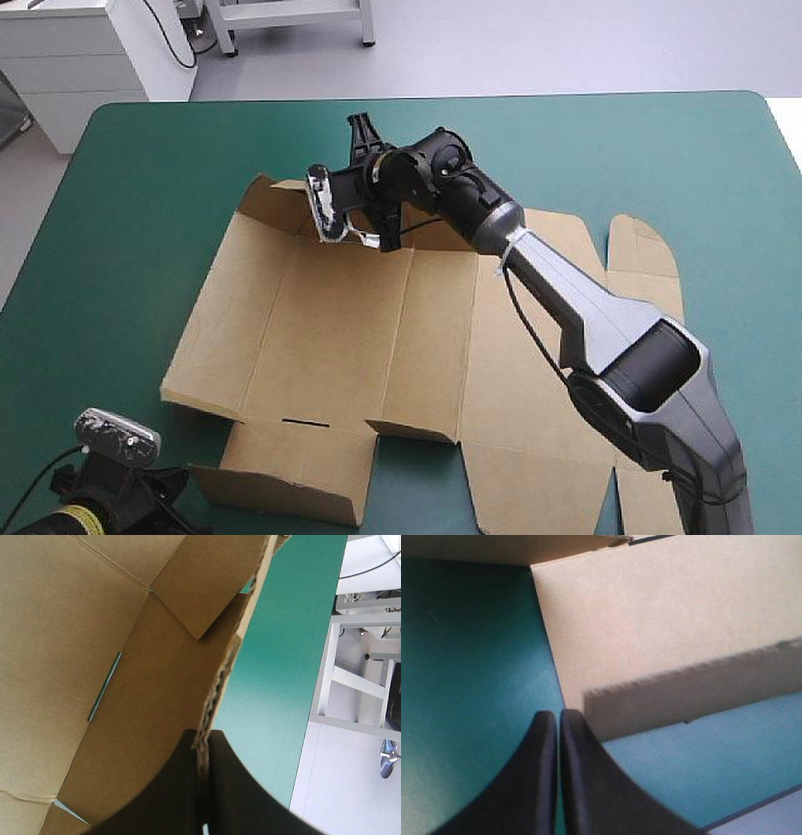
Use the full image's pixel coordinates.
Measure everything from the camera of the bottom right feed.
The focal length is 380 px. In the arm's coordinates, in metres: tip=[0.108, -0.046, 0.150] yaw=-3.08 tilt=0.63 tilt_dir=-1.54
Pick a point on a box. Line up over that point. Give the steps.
Box: pixel (657, 619)
Going straight down, the gripper lands at: (555, 739)
Offset right in the image ≈ 0.059 m
Offset up in the image ≈ 0.064 m
Image right, in the arm's axes = (cos(yaw), sin(yaw)) = (cos(-3.08), sin(-3.08)) = (-0.998, -0.062)
Image up, in the arm's axes = (-sin(yaw), cos(yaw)) = (0.062, -0.998)
Move = offset right * image right + offset up * image up = 0.059 * (-0.998, -0.062) + 0.064 * (0.062, -0.998) = (-0.055, -0.068) m
Goal = tip + move = (0.108, -0.046) + (-0.055, -0.068) = (0.053, -0.114) m
Distance to move = sqrt((-0.055)^2 + (-0.068)^2) = 0.087 m
Lined up already (within 0.02 m)? 0.087 >= 0.02, so no
